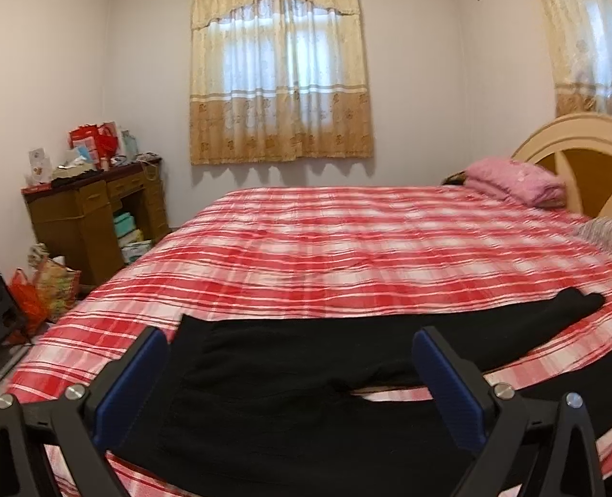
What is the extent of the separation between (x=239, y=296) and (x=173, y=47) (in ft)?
8.41

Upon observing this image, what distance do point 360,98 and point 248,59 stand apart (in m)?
0.97

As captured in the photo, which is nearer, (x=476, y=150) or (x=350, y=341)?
(x=350, y=341)

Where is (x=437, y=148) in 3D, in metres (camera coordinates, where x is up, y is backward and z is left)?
(0.857, -2.272, -1.156)

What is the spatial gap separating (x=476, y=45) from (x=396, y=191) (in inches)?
71.50

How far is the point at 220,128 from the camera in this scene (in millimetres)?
2201

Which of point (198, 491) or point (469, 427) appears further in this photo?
point (198, 491)

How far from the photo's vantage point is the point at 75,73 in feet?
5.06

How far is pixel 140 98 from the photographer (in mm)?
2110

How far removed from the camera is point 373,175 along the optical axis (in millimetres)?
2384

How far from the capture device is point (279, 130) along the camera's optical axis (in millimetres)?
2180

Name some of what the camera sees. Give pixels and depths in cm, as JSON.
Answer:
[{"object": "red plaid bed", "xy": [345, 244], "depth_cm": 78.1}, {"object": "wooden desk", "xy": [100, 215], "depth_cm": 151.3}]

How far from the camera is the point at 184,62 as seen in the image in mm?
2013

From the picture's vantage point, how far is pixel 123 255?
183.9cm

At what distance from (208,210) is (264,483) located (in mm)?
1118

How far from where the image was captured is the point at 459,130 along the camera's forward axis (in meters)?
2.20

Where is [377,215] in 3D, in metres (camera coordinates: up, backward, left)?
(0.120, -1.046, -0.262)

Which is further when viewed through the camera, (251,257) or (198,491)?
(251,257)
